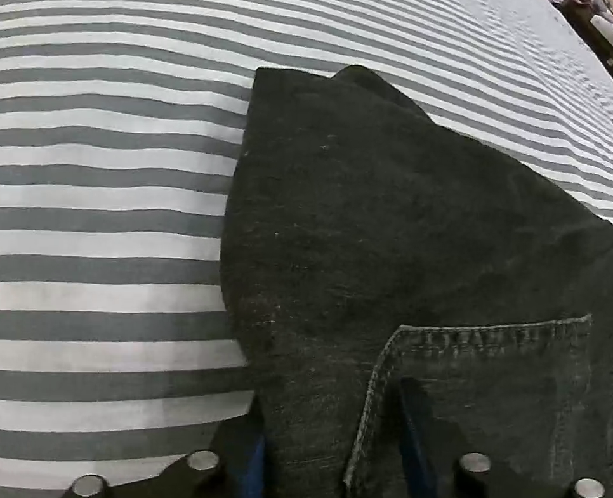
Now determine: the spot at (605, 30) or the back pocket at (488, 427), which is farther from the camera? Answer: The spot at (605, 30).
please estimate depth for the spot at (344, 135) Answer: Roughly 148 mm.
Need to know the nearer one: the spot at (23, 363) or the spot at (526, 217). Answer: The spot at (23, 363).
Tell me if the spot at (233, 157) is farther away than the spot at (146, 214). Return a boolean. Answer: True
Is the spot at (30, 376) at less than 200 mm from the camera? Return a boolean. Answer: True
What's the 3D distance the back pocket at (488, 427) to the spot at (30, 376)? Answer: Roughly 158 mm.
